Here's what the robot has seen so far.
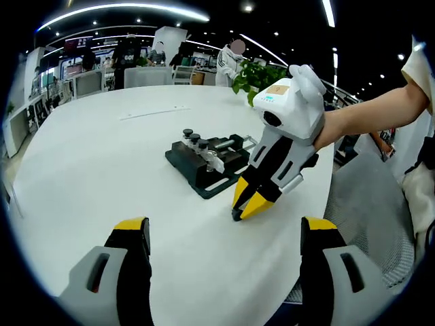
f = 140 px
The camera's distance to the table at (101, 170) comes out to 20 cm.
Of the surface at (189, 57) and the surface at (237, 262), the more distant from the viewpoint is the surface at (189, 57).
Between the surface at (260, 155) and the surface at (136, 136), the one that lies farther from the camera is the surface at (136, 136).
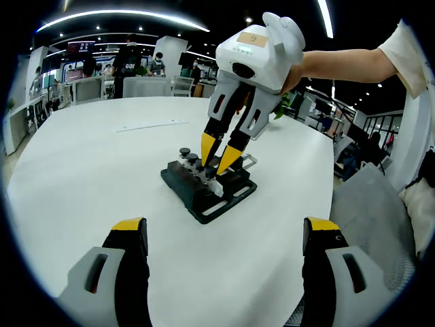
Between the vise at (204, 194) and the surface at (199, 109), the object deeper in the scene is the surface at (199, 109).
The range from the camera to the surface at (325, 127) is 401 cm.
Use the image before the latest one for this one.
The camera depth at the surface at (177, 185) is 22 cm.
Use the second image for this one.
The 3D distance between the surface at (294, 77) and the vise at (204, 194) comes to 21 cm.
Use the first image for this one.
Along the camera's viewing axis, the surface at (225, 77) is 150 cm out.
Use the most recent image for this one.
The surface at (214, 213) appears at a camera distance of 21 cm.
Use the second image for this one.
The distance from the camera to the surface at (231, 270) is 14 cm.
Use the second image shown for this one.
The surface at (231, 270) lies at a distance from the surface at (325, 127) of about 539 cm.
